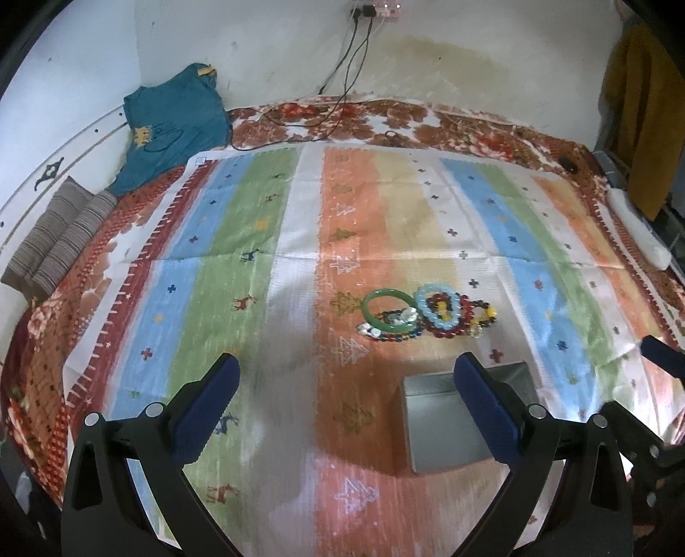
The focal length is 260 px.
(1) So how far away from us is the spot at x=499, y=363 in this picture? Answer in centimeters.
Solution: Roughly 28.7cm.
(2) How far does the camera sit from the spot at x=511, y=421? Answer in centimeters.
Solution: The depth is 6.1cm.
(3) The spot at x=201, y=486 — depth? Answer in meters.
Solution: I'd say 0.176m.
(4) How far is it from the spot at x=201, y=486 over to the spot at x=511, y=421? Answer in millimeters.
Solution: ~284mm
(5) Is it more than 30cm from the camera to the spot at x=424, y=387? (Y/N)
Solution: N.
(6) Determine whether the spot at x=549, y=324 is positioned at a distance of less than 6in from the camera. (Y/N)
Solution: N.
